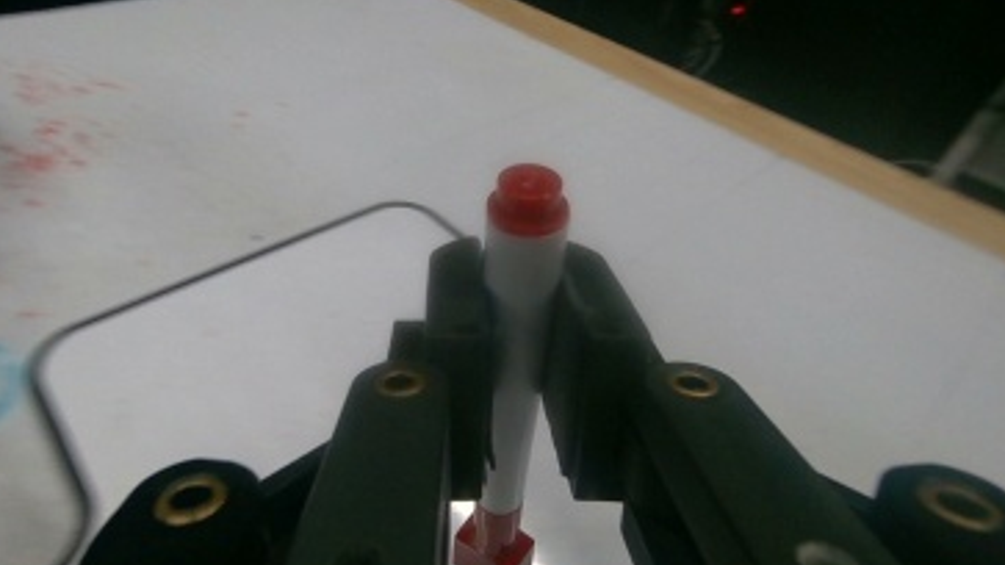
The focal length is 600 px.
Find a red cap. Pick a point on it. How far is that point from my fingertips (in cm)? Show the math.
Where the fingertips would meet: pixel (509, 309), depth ≈ 11.2 cm
Red cap: pixel (524, 203), depth ≈ 8.0 cm
Forward = object depth - fingertip depth = 8.0 - 11.2 = -3.2 cm
Right of the fingertips ≈ 0.0 cm
Down from the fingertips ≈ -1.6 cm
Distance = sqrt(forward^2 + right^2 + down^2) = sqrt((-3.2)^2 + 0.0^2 + (-1.6)^2) = 3.6 cm
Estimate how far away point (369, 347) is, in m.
0.207
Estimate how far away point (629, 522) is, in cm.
7.6
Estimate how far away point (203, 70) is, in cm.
35.5
